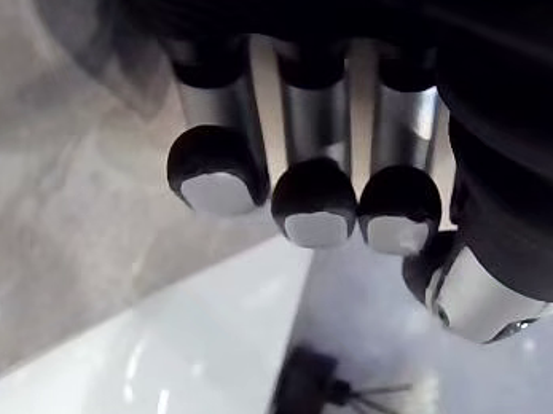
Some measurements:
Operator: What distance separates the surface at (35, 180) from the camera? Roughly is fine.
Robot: 16 cm
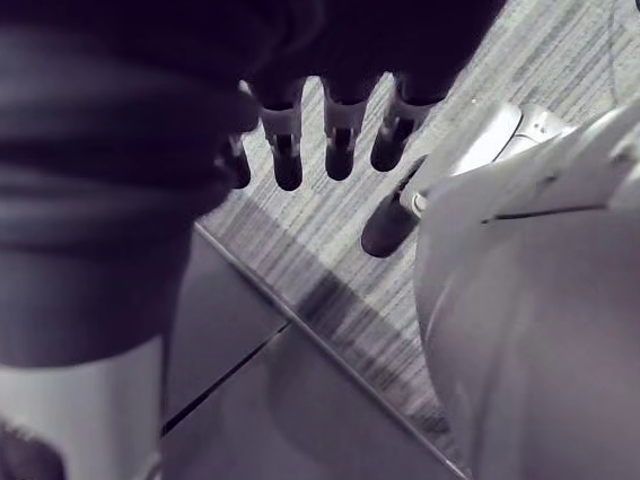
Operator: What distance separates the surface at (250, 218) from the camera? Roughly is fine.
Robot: 62 cm
